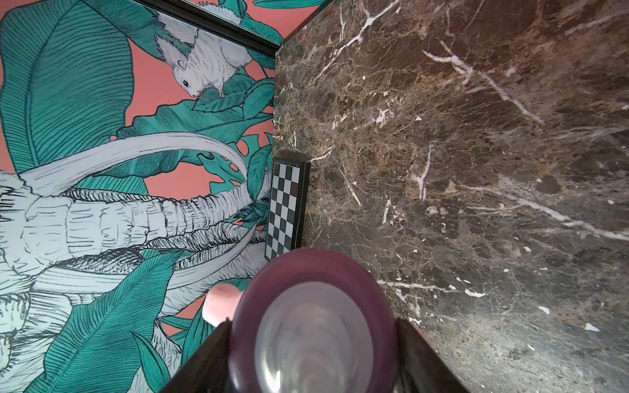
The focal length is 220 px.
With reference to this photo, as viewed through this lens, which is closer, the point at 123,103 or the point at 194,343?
the point at 123,103

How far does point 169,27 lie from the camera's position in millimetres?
543

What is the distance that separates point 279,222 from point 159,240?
0.315m

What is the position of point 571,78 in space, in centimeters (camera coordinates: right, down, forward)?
(23.3, -10.3, 19.7)

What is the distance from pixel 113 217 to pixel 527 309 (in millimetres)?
744

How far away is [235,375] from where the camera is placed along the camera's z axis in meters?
0.077

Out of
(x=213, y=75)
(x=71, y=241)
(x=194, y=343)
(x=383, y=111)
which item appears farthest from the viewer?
(x=194, y=343)

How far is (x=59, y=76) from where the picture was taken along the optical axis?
0.444 meters

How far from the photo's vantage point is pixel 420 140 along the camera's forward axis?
0.307 m

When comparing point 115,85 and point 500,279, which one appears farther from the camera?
point 115,85

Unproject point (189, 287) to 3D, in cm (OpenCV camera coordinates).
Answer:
(-34.5, 22.6, 62.6)

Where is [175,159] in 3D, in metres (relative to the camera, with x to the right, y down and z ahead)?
(-0.354, -0.103, 0.576)

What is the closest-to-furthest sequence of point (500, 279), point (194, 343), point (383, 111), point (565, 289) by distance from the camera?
point (565, 289) → point (500, 279) → point (383, 111) → point (194, 343)

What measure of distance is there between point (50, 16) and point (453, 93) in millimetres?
734

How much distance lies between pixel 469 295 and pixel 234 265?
24.32 inches

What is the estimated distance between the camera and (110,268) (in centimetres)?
52.1

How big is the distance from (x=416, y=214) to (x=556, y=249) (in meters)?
0.136

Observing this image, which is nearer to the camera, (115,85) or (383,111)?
(383,111)

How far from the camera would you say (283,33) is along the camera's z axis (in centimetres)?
62.0

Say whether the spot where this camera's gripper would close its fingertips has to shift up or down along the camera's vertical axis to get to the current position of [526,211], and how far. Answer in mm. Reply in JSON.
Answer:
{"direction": "up", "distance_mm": 42}

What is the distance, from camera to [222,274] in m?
0.678

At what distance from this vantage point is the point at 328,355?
73mm

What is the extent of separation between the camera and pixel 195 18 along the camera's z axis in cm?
55.8

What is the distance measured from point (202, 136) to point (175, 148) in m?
0.076

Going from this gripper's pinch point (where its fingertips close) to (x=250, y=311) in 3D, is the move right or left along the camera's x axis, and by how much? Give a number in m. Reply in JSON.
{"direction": "left", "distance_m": 0.023}

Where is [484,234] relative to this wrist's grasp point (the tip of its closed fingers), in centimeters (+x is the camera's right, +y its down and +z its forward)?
(19.6, -1.7, 15.5)

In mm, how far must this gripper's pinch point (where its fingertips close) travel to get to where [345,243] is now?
340
